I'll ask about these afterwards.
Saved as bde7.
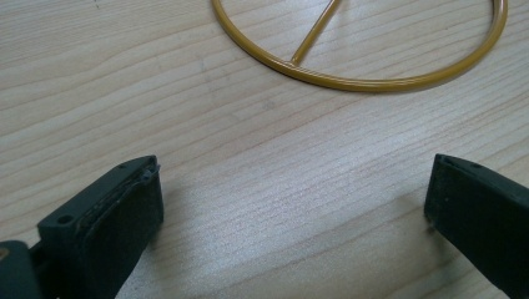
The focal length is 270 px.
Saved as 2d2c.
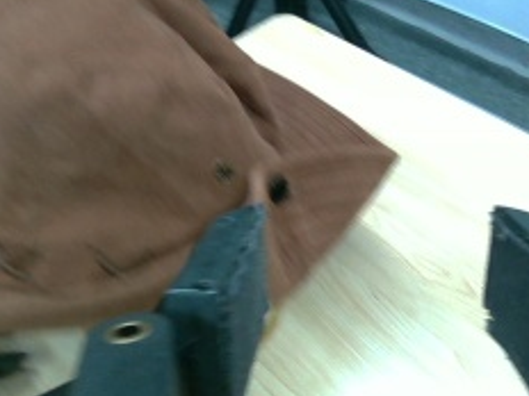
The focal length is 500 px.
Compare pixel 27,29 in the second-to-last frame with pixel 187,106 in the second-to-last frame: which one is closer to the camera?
Pixel 187,106 in the second-to-last frame.
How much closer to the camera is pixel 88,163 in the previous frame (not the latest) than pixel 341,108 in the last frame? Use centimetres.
38.7cm.
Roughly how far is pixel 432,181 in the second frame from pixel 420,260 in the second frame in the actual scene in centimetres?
About 9.0cm.
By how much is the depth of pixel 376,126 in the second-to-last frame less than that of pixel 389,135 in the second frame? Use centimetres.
34.5cm.
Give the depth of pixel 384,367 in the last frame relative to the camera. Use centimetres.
About 34.9cm.
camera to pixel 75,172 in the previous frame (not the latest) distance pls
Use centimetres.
About 14.0cm.
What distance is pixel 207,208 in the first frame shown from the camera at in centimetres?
About 13.0cm.
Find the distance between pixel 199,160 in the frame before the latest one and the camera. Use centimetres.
About 14.2cm.
